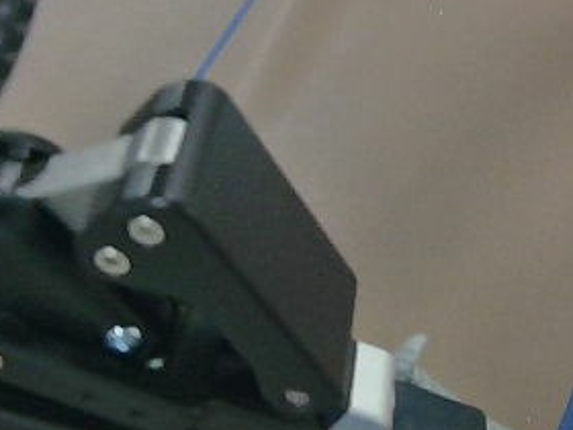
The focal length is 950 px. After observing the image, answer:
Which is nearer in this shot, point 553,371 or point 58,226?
point 58,226

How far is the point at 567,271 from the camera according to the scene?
1.780ft

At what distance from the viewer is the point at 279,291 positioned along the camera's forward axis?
17.3cm

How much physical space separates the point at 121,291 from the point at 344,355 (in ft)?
0.153

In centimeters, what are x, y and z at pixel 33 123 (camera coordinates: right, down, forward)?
(-22.4, -8.1, 85.6)

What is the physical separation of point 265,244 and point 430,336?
0.410m

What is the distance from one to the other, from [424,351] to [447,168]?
0.439ft

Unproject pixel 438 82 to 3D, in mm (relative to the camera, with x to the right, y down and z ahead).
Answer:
(110, -95, 674)

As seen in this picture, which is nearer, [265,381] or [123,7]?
[265,381]

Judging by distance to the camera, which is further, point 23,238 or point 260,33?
point 260,33

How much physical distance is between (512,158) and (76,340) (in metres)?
0.459

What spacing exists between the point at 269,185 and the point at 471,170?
467 millimetres

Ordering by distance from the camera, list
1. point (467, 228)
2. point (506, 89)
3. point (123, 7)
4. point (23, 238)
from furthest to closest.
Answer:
point (123, 7), point (506, 89), point (467, 228), point (23, 238)

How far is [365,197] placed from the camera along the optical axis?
2.104ft

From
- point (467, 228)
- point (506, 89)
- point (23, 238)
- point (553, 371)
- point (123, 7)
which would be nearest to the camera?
point (23, 238)

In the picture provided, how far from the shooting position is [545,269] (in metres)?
0.549

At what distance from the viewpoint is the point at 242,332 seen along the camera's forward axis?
0.581 feet

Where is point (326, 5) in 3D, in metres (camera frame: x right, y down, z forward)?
(0.033, -0.173, 0.778)

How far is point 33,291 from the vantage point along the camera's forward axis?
0.602ft

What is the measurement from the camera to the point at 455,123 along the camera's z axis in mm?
644

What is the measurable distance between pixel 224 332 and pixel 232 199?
0.119ft

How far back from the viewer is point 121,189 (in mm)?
148

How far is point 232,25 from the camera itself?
2.682 feet
